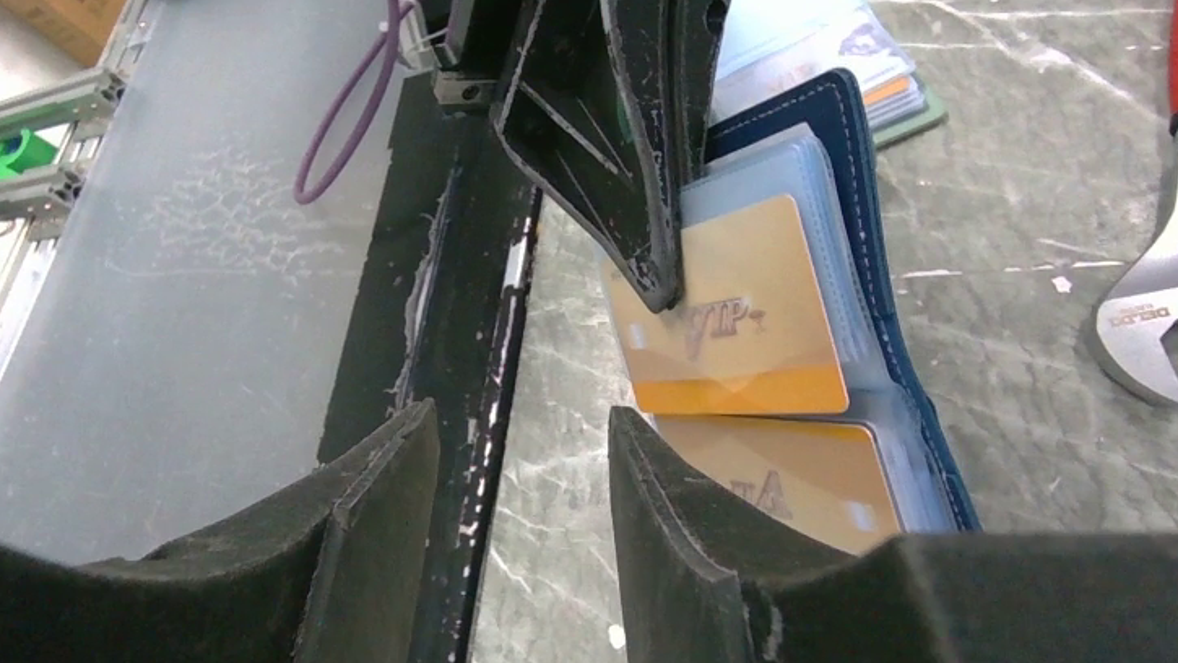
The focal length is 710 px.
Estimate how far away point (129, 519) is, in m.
0.470
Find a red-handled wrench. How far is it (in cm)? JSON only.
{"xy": [1167, 293], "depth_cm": 26.6}
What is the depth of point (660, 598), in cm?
7.8
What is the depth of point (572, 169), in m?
0.225
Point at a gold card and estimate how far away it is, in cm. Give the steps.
Pixel: (727, 355)
Edge pixels: (695, 225), (746, 414)
Apparent size = sqrt((746 - 695)^2 + (414 - 225)^2) = 196 px
Real size: about 5.4 cm
Depth = focal length * real size / apparent size = 710 * 5.4 / 196 = 19.6 cm
